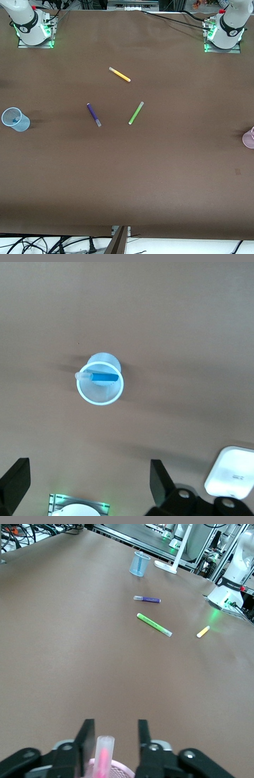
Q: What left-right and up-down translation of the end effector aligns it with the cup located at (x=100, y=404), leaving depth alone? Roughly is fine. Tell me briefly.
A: Move the gripper 4 millimetres right and 2 millimetres up.
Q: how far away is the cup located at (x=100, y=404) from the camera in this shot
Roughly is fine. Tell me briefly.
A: Maybe 414 millimetres.
